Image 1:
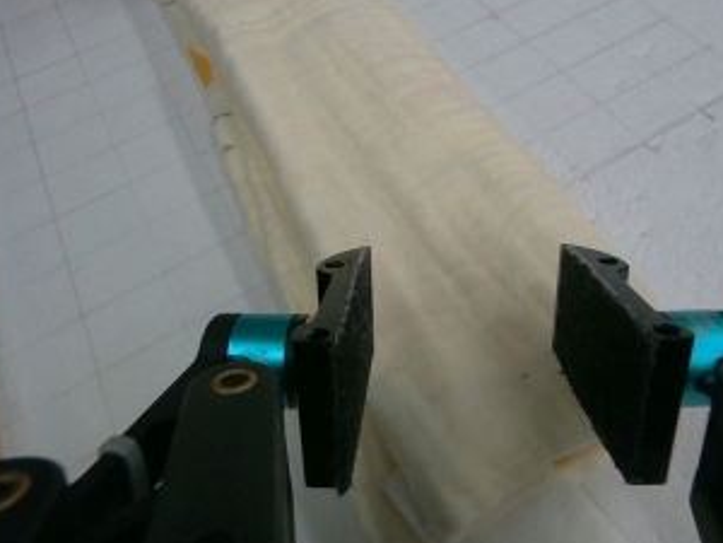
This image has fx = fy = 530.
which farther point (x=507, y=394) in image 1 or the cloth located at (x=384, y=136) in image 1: The cloth located at (x=384, y=136) in image 1.
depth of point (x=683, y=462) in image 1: 10.1 cm.
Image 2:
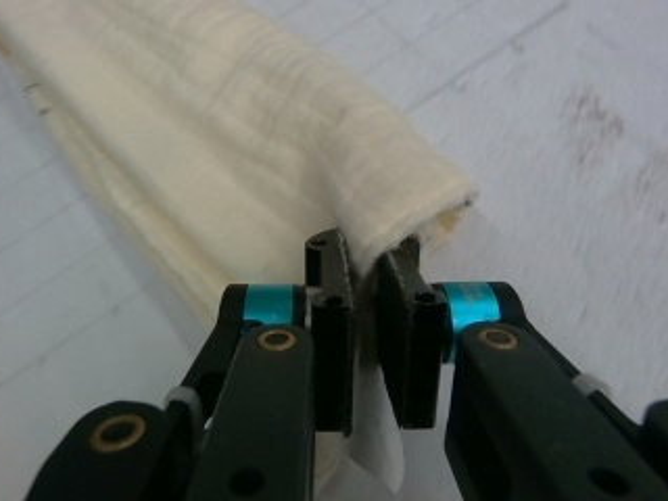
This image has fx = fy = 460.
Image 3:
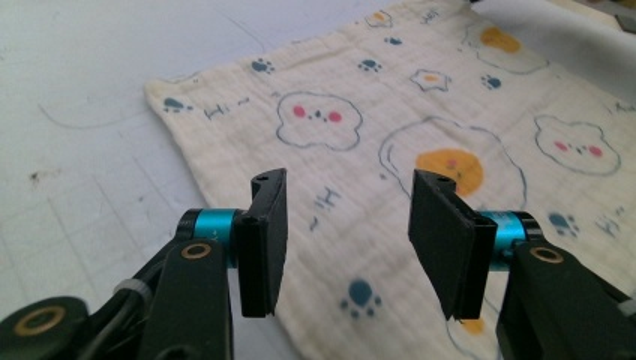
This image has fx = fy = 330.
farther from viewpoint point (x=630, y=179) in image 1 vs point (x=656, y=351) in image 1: Point (x=630, y=179) in image 1.
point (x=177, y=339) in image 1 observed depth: 14.2 cm.
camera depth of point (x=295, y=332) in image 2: 7.2 cm.
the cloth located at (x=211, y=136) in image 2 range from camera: 14.6 cm.
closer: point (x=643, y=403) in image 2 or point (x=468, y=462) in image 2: Point (x=468, y=462) in image 2.
